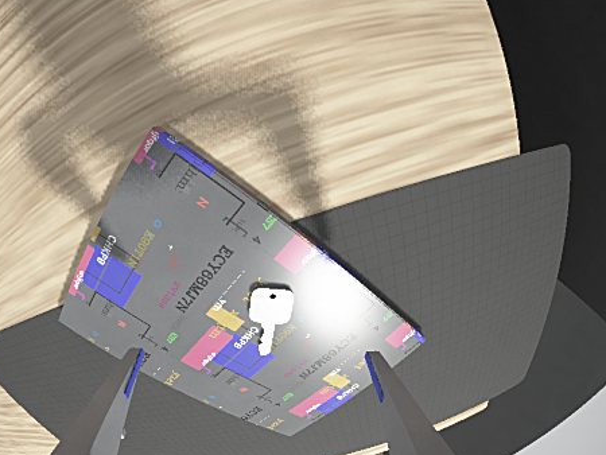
aligned with the book within 2 cm? Format: JSON Answer: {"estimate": false}
What move in the gripper's own frame would carry the fingertips to pixel (x=233, y=361), in cm? Format: JSON Count right and up and forward as positive. Answer: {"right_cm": -1.6, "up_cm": -5.0, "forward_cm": 4.3}
The gripper must shift which way to line up with pixel (x=166, y=81), left or right? Format: JSON Answer: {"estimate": "left"}
Along the approach direction, how far is the book past the fingertips, in cm? Format: JSON Answer: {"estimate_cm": 4.3}
The distance from the gripper fingertips to the key is what, in cm? Format: JSON Answer: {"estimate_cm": 4.1}
Left or right: which way must the jaws travel to line up with pixel (x=89, y=93)? Format: JSON Answer: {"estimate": "left"}
